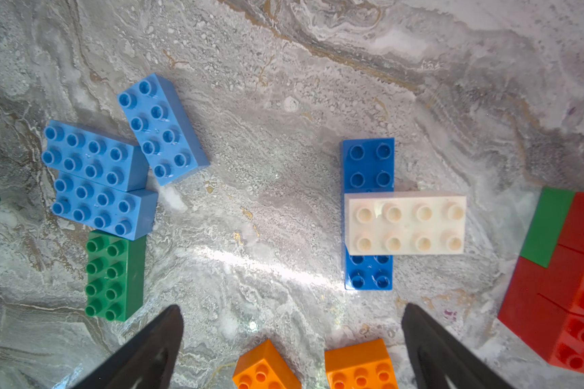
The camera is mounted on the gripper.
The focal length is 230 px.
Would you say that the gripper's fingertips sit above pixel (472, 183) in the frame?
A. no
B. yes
A.
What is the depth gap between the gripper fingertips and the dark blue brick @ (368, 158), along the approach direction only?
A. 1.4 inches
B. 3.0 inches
B.
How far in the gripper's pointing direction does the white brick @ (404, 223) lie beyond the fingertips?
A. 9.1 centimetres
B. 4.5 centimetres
B.
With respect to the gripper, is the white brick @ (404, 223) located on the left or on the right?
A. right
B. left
A.
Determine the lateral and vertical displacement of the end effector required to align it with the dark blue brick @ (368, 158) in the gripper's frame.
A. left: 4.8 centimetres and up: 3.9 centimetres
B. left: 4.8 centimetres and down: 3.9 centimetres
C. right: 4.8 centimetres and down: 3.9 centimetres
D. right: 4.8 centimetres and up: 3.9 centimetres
D.
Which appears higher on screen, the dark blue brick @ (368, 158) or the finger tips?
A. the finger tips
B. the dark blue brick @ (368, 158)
B.
